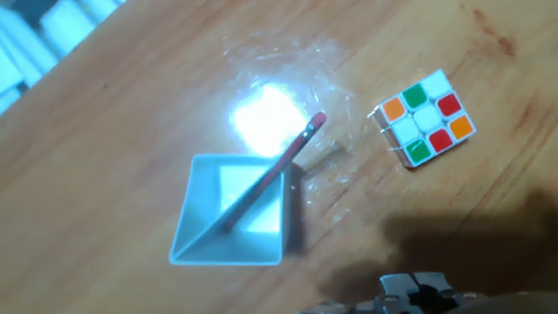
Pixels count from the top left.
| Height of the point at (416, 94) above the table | 5.6 cm |
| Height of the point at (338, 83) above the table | 0.0 cm |
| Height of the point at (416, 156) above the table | 5.5 cm |
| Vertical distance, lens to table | 43.7 cm |
